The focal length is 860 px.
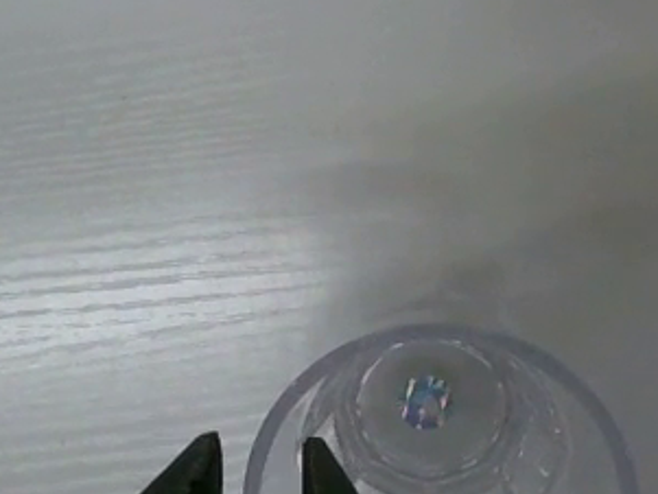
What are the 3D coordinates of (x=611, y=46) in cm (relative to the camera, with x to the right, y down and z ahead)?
(6.1, -4.3, 19.4)

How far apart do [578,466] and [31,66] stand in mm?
162

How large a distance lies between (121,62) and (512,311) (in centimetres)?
10.8

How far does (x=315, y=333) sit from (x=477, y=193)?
50 millimetres

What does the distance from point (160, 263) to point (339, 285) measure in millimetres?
44

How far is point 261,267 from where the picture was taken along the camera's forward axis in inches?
8.11

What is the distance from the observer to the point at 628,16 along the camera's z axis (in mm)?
193

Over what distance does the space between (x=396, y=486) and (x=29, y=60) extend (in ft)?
0.445

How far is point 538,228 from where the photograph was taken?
199 mm

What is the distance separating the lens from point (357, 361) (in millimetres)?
206

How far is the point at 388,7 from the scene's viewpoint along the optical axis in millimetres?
197

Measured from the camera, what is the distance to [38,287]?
0.695ft

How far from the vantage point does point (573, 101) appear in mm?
195

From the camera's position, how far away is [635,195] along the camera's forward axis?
0.196 meters

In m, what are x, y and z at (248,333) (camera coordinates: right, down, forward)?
(-0.020, 0.021, 0.208)

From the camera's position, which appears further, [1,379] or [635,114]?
[1,379]

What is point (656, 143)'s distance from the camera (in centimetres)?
19.5

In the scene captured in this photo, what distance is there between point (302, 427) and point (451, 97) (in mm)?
85

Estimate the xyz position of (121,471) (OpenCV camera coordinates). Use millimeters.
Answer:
(-54, 58, 215)
